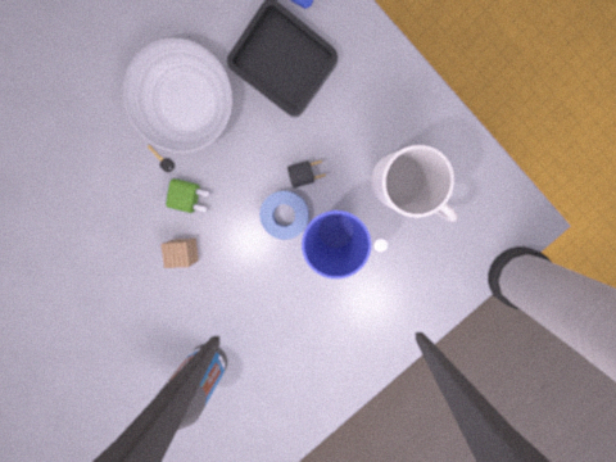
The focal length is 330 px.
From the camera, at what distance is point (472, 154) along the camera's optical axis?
449mm

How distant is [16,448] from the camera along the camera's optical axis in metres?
0.584

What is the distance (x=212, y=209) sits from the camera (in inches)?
19.39

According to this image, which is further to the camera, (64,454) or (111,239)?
(64,454)

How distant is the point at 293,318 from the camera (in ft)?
1.672

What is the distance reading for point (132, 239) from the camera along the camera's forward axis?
50.9 centimetres

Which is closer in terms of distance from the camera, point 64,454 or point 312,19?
point 312,19

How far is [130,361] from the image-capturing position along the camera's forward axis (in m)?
0.542

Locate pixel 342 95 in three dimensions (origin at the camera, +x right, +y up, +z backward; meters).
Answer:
(0.048, 0.184, -0.452)

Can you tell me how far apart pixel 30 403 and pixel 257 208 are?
48.5 cm

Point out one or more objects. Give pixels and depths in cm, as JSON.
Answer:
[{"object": "cup", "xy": [336, 244], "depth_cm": 48.1}, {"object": "plug", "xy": [303, 173], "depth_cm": 45.0}, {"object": "coin", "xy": [380, 245], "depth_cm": 47.8}, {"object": "tray", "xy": [282, 58], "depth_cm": 44.8}, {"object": "cube", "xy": [180, 253], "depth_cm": 47.1}, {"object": "mug", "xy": [415, 182], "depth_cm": 45.8}]

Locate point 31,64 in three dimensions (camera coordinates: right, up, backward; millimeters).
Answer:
(-368, 223, -480)

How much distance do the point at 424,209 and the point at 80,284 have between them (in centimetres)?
50.6

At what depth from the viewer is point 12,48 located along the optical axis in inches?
18.86

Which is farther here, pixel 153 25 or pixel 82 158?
pixel 82 158

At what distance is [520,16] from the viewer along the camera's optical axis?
939 millimetres

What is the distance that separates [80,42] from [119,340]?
1.391 ft

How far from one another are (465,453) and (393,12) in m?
1.136
